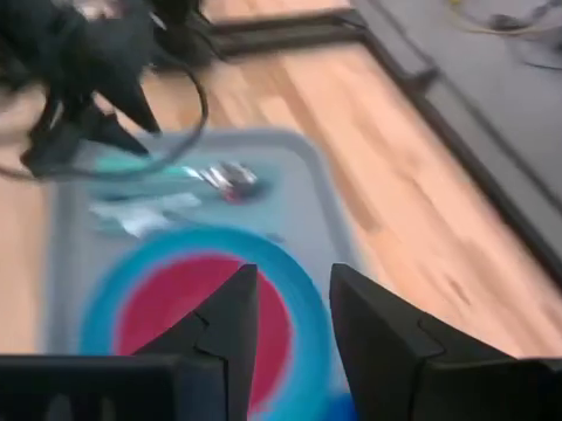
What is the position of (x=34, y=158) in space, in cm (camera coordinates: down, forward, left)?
(-4.1, 28.4, 19.3)

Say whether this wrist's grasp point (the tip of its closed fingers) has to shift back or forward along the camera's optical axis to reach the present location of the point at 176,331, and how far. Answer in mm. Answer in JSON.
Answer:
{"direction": "back", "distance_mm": 44}

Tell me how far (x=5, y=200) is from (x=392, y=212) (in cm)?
49.9

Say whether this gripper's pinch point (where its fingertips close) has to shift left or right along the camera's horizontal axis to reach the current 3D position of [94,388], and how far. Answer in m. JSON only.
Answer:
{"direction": "left", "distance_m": 0.021}

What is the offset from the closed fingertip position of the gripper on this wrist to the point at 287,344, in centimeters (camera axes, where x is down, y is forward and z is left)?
(9.7, 22.1, -0.2)

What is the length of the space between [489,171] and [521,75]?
243.2 cm

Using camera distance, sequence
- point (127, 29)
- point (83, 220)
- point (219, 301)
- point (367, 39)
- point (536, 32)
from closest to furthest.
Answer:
point (219, 301) → point (127, 29) → point (83, 220) → point (367, 39) → point (536, 32)

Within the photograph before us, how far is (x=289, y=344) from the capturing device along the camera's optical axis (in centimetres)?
32.9

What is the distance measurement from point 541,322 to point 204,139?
50.4 centimetres

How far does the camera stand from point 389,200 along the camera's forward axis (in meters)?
0.56

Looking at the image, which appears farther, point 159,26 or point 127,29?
point 159,26

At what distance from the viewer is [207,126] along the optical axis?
0.56m

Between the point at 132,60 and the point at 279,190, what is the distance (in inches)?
10.09

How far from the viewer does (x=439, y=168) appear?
2.020 ft

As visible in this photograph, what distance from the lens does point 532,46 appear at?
2787mm

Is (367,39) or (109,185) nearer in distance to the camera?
(109,185)

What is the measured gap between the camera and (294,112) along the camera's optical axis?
0.61 metres

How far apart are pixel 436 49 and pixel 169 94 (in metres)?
2.45

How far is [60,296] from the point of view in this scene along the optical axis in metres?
0.38

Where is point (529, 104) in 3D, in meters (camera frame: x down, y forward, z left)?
(-0.645, 2.399, -1.509)

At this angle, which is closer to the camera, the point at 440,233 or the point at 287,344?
the point at 287,344

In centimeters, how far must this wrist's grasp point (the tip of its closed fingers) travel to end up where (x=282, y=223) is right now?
38.0

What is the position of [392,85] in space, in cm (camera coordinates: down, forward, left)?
(-22.7, 70.5, -20.2)

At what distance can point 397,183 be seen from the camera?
0.58m

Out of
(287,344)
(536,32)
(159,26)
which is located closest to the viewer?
(287,344)

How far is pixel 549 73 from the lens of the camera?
264.1 centimetres

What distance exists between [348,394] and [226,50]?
546 millimetres
